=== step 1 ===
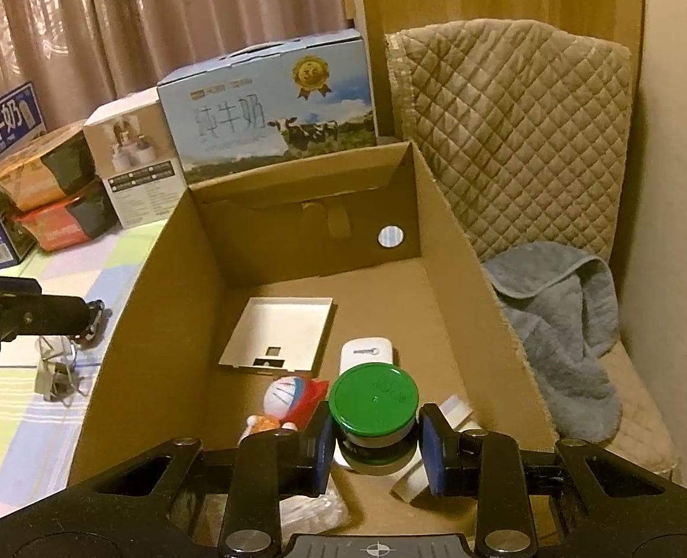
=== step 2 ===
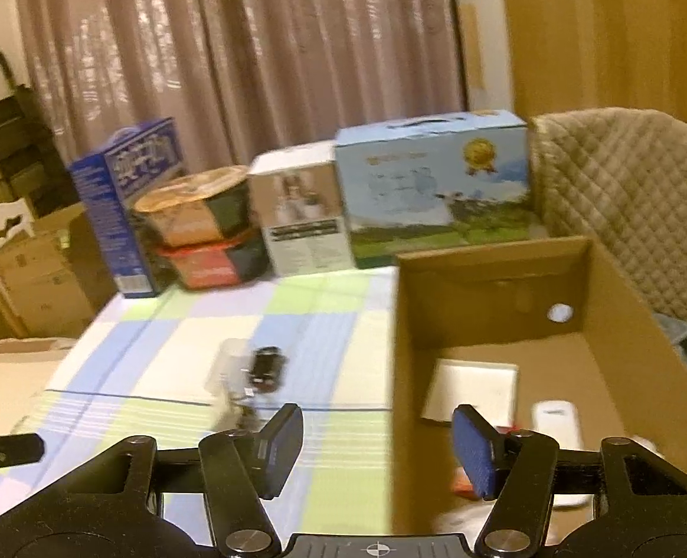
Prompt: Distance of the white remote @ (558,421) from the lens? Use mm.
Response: 360 mm

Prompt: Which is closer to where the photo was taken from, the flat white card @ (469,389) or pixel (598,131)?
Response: the flat white card @ (469,389)

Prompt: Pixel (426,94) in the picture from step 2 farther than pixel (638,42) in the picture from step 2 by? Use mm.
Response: 933 mm

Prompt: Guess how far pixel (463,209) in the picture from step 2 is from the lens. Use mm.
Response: 626 mm

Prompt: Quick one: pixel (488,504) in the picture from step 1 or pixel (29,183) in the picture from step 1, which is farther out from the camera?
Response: pixel (29,183) in the picture from step 1

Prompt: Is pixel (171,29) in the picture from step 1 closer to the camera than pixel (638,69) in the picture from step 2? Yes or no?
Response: no

